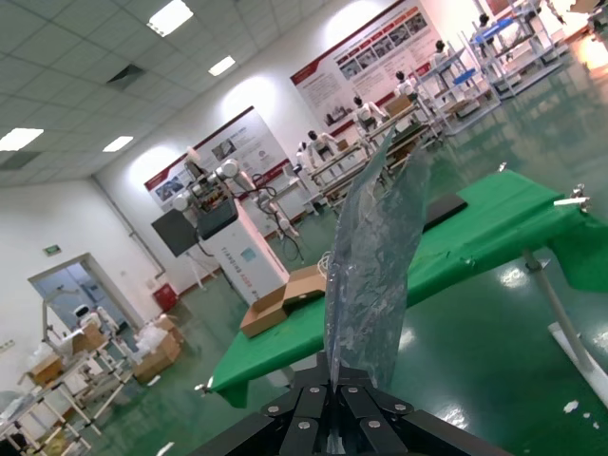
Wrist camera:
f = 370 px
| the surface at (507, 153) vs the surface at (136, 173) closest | the surface at (507, 153) |
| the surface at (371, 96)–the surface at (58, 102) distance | 6.27 metres |
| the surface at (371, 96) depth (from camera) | 8.69 metres |
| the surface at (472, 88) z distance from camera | 7.52 metres |
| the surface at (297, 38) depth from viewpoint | 8.81 metres |
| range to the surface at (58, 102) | 5.80 metres |
